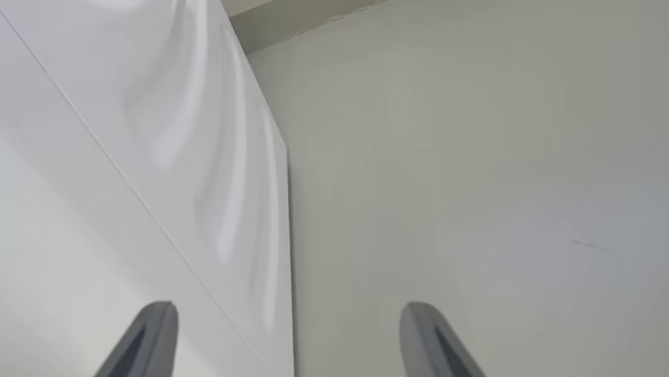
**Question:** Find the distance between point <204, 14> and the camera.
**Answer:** It's about 48.9 centimeters away.

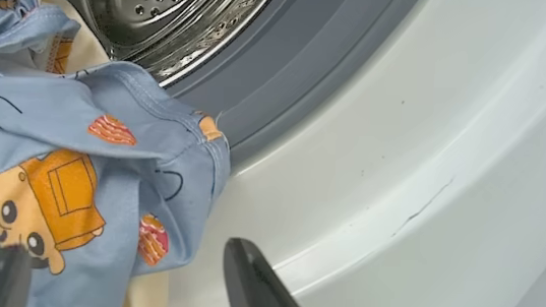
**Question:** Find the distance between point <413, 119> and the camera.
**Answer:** It's about 23.5 centimeters away.

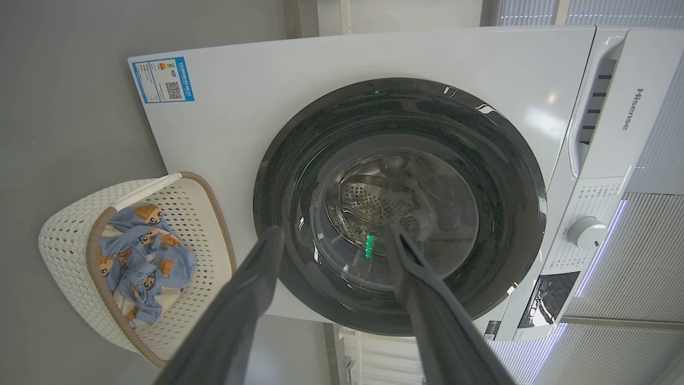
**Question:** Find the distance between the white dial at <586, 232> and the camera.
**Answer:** It's about 38.0 centimeters away.

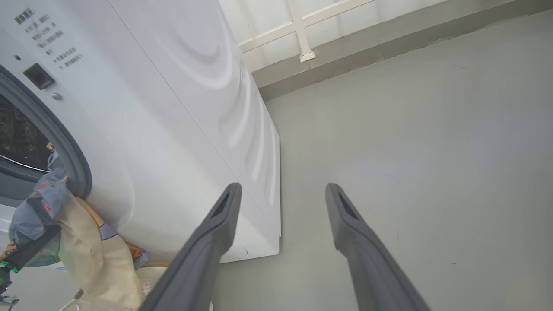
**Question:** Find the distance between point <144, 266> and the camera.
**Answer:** It's about 37.6 centimeters away.

